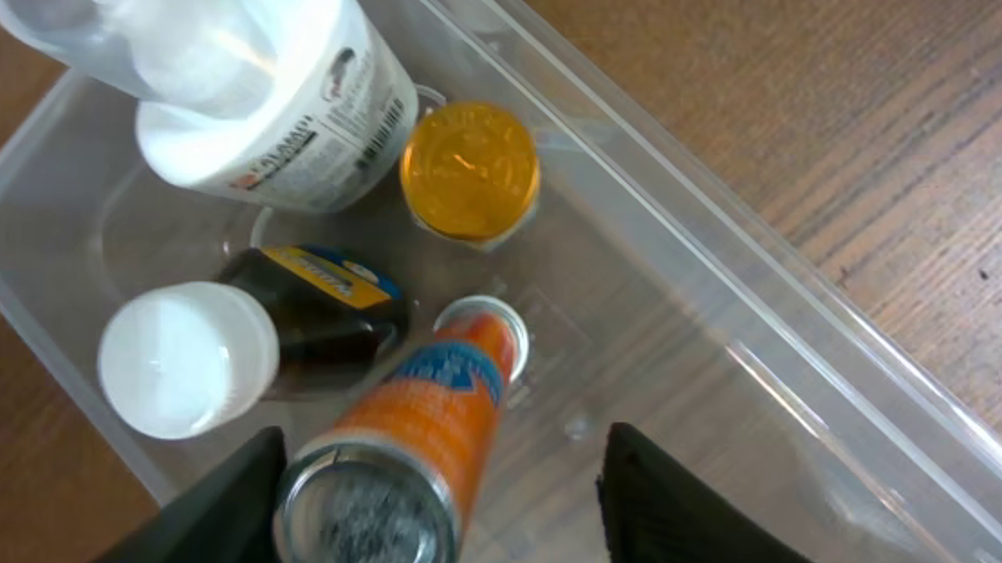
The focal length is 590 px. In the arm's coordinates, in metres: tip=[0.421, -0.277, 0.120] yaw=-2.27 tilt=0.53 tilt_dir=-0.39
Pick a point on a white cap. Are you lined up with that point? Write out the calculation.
White cap: at (186, 363)
Spot straight below the gripper: (445, 457)
Offset right in the image ≈ -0.054 m
Offset up in the image ≈ 0.012 m
Image right, in the arm's axes = (cos(yaw), sin(yaw)) = (cos(-2.27), sin(-2.27)) = (-0.644, -0.765)
Image up, in the arm's axes = (-sin(yaw), cos(yaw)) = (0.765, -0.644)
Move = offset right × image right + offset up × image up = -0.054 × (-0.644, -0.765) + 0.012 × (0.765, -0.644) = (0.044, 0.034) m
Goal = tip + move = (0.421, -0.277) + (0.044, 0.034) = (0.465, -0.243) m
Distance to move = √(0.044² + 0.034²) = 0.056 m
Lined up (within 0.02 m)? 0.056 ≥ 0.02, so no
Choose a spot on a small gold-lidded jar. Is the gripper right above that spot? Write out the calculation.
Small gold-lidded jar: at (472, 174)
Spot straight below the gripper: (445, 457)
Offset right in the image ≈ -0.006 m, after correcting for the viewing angle (in raw pixels, the point is right of the landing spot)
Offset up in the image ≈ 0.059 m
Image right, in the arm's axes = (cos(yaw), sin(yaw)) = (cos(-2.27), sin(-2.27)) = (-0.644, -0.765)
Image up, in the arm's axes = (-sin(yaw), cos(yaw)) = (0.765, -0.644)
Move = offset right × image right + offset up × image up = -0.006 × (-0.644, -0.765) + 0.059 × (0.765, -0.644) = (0.049, -0.033) m
Goal = tip + move = (0.421, -0.277) + (0.049, -0.033) = (0.470, -0.310) m
Distance to move = √(0.049² + (-0.033)²) = 0.059 m
Lined up (within 0.02 m)? 0.059 ≥ 0.02, so no
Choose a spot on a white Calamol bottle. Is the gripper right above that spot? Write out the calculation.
White Calamol bottle: at (246, 51)
Spot straight below the gripper: (445, 457)
Offset right in the image ≈ -0.045 m
Offset up in the image ≈ 0.076 m
Image right, in the arm's axes = (cos(yaw), sin(yaw)) = (cos(-2.27), sin(-2.27)) = (-0.644, -0.765)
Image up, in the arm's axes = (-sin(yaw), cos(yaw)) = (0.765, -0.644)
Move = offset right × image right + offset up × image up = -0.045 × (-0.644, -0.765) + 0.076 × (0.765, -0.644) = (0.087, -0.015) m
Goal = tip + move = (0.421, -0.277) + (0.087, -0.015) = (0.508, -0.292) m
Distance to move = √(0.087² + (-0.015)²) = 0.088 m
Lined up (within 0.02 m)? 0.088 ≥ 0.02, so no
